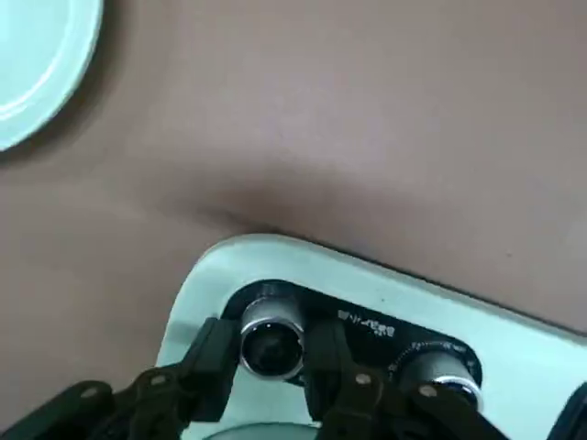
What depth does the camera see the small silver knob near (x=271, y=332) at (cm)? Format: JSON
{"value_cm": 15.4}
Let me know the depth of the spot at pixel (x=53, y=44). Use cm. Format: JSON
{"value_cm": 19.5}
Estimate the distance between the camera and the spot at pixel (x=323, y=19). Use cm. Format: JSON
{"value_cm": 20.2}
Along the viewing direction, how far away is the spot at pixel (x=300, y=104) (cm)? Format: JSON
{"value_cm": 21.0}
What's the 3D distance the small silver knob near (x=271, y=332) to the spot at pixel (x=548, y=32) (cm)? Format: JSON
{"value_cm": 22.9}
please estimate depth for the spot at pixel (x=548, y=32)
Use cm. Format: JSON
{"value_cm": 20.5}
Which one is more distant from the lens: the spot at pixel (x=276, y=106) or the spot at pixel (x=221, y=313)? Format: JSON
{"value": "spot at pixel (x=276, y=106)"}
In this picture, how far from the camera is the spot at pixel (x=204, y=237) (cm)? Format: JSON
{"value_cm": 22.3}
